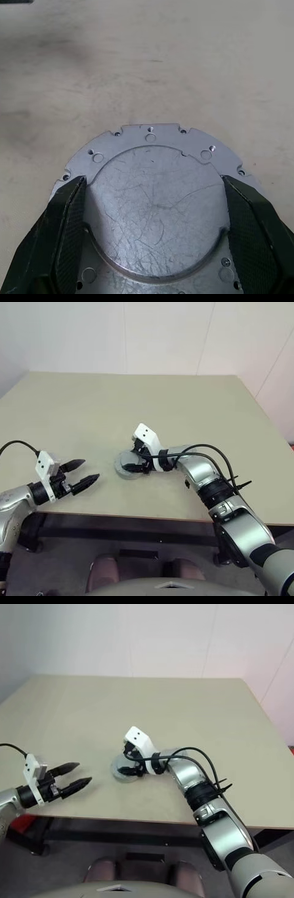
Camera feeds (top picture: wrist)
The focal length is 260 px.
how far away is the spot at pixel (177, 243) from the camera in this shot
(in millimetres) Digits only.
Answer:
91
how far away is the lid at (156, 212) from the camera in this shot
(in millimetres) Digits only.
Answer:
97
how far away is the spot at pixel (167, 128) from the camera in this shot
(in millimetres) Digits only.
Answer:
121
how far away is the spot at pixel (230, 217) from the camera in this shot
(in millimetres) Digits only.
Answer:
95
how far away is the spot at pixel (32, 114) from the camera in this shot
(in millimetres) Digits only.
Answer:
181
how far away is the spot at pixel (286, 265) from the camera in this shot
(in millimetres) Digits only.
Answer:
66
